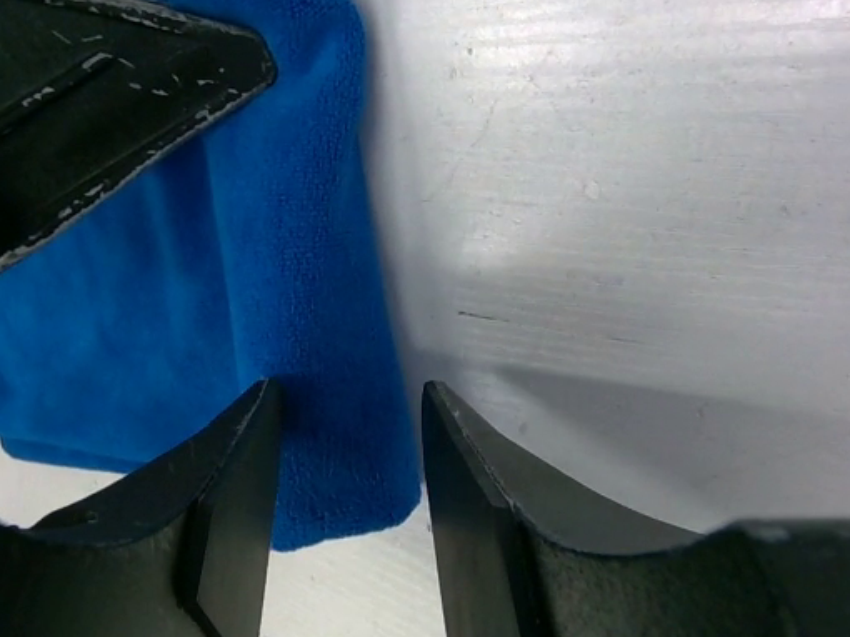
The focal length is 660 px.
(1) How far is the blue towel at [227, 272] displaced sideways from the gripper fingers?
A) right by 1.2 in
B) left by 1.2 in
Solution: B) left by 1.2 in
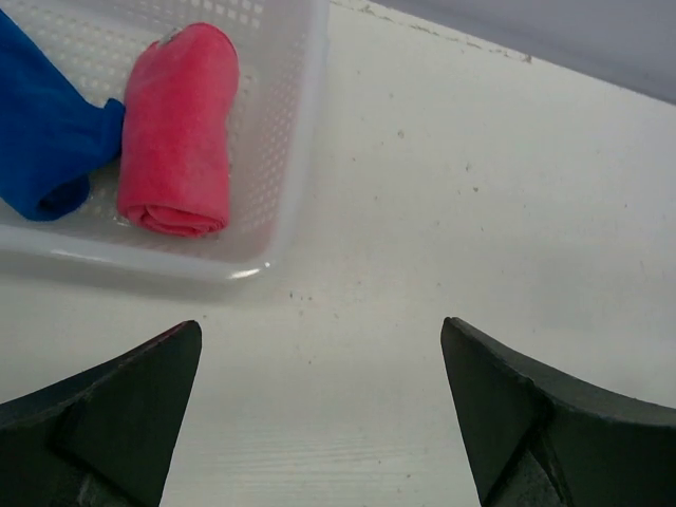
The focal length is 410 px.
(2) How far is the blue towel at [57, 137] displaced sideways from the gripper fingers?
A) right by 7.2 in
B) left by 7.2 in
Solution: B) left by 7.2 in
